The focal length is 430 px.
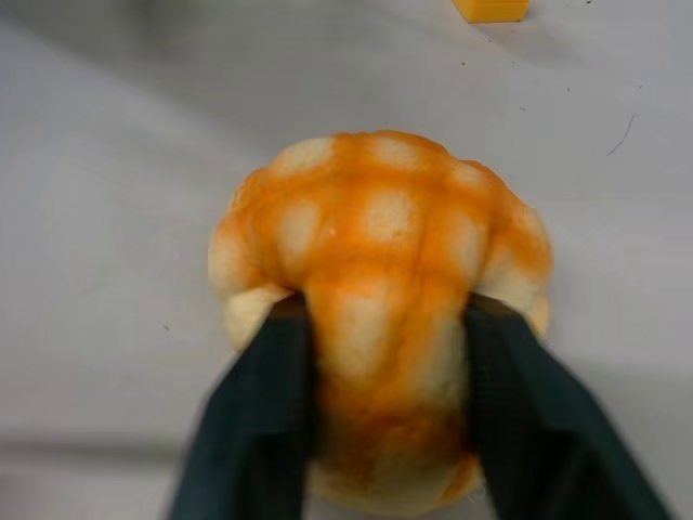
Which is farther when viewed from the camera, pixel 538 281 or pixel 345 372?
pixel 538 281

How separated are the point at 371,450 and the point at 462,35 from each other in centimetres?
20.0

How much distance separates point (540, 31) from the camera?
0.212 metres

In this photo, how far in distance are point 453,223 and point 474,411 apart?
0.034 metres

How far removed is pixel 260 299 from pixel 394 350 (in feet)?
0.109

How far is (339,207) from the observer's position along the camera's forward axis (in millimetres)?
80

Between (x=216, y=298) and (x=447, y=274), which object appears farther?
(x=216, y=298)

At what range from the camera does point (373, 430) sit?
0.237ft

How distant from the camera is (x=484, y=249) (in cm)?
8.4

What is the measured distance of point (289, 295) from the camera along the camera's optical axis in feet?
0.282

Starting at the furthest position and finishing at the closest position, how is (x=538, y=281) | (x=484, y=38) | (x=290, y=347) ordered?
(x=484, y=38) > (x=538, y=281) > (x=290, y=347)

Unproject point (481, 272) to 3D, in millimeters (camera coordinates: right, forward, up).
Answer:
(28, 84, -3)

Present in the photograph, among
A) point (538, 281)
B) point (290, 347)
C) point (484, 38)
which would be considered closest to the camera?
point (290, 347)

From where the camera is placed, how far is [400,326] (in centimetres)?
7.1

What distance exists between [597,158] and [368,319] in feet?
0.476

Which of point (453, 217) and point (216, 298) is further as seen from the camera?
point (216, 298)

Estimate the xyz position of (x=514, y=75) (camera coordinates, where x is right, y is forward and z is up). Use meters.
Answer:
(0.079, 0.192, 0.084)

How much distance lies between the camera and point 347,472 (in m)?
0.075

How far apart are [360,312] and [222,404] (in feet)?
0.083

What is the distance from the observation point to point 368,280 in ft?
0.237

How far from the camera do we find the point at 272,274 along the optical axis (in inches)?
3.45

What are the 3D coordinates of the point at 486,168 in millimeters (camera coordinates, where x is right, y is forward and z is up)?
(35, 102, 22)
